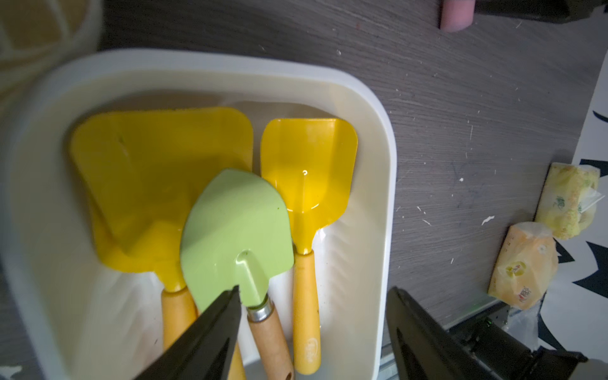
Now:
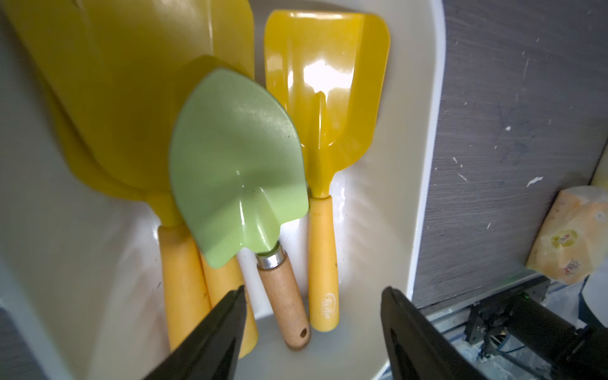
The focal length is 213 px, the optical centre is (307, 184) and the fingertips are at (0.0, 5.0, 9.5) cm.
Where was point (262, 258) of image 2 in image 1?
[252, 311]
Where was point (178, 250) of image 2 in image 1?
[178, 308]
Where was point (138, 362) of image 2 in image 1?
out of view
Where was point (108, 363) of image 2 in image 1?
out of view
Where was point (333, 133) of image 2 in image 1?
[315, 199]
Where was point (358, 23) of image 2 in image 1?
[332, 125]
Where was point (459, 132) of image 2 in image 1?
[421, 186]
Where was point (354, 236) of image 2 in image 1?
[333, 282]
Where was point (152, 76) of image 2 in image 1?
[170, 181]
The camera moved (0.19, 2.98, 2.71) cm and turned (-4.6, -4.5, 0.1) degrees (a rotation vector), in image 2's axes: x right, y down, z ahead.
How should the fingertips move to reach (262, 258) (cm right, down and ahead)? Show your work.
Same point in image 1: (252, 311)
Lens distortion: small, but non-square pixels can throw off triangulation
Estimated depth ~ 13.7 cm
Right of the camera ~ -2.9 cm
Down from the camera ~ 4.5 cm
From the fingertips = (right, down, depth) - fingertips = (-2.9, 4.5, 13.7) - (0.0, 5.0, 9.5) = (-2.9, -0.5, 4.2) cm
Would the fingertips close on that exact spot? no
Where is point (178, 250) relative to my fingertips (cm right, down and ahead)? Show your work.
Same point in image 1: (178, 308)
Lens distortion: small, but non-square pixels can throw off triangulation
Estimated depth ~ 11.4 cm
Right of the camera ~ -6.9 cm
Down from the camera ~ 3.3 cm
From the fingertips = (right, down, depth) - fingertips = (-6.9, 3.3, 11.4) - (0.0, 5.0, 9.5) = (-6.9, -1.7, 1.9) cm
Would the fingertips close on that exact spot? no
